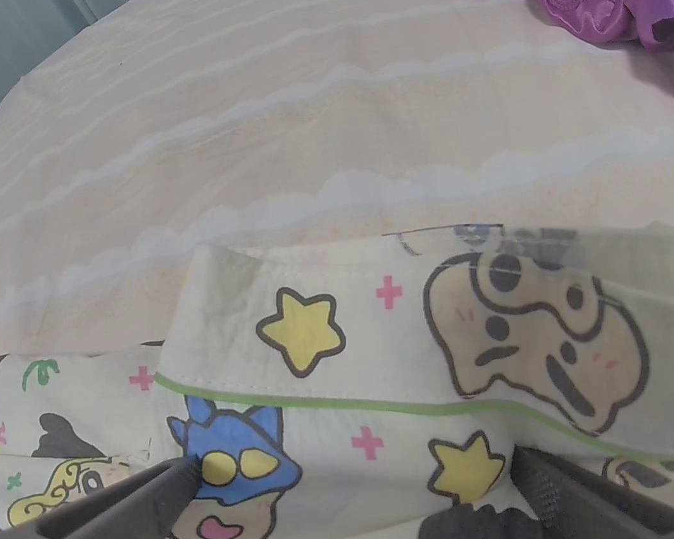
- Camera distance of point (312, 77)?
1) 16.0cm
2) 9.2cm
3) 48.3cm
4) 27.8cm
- 1
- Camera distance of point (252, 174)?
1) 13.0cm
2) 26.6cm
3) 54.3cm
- 1
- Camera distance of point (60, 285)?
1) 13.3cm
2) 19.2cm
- 1
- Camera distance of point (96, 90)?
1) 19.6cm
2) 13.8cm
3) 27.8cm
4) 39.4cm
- 3
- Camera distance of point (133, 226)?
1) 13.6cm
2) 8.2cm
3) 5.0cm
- 1
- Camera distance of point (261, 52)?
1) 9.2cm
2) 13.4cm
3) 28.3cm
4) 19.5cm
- 4
